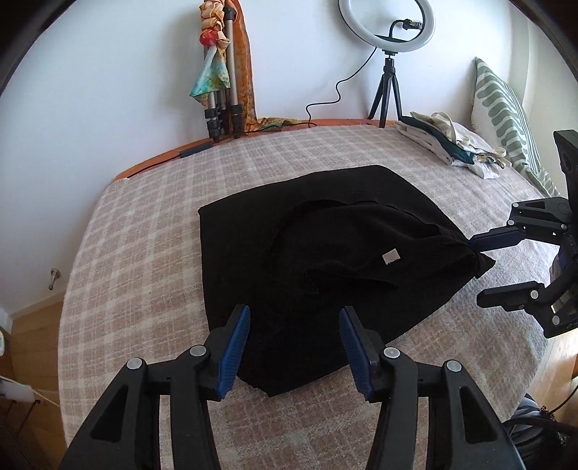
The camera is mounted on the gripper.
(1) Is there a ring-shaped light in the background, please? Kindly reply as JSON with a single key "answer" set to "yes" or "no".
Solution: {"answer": "yes"}
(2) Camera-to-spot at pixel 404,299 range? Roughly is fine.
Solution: 0.15 m or so.
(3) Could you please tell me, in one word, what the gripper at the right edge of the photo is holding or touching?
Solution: Garment
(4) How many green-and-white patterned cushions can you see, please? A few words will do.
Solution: Just one cushion
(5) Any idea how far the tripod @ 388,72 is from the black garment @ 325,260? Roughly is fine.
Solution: Looks like 0.54 m.
